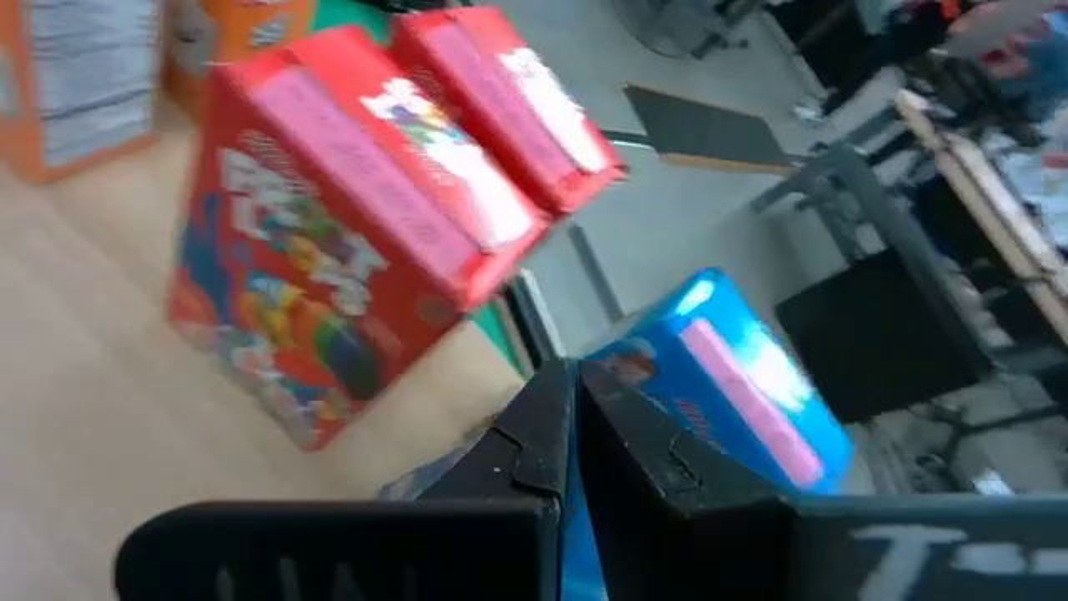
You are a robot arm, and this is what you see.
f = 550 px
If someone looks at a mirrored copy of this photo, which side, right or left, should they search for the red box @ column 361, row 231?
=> right
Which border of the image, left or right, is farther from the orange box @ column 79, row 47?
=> right
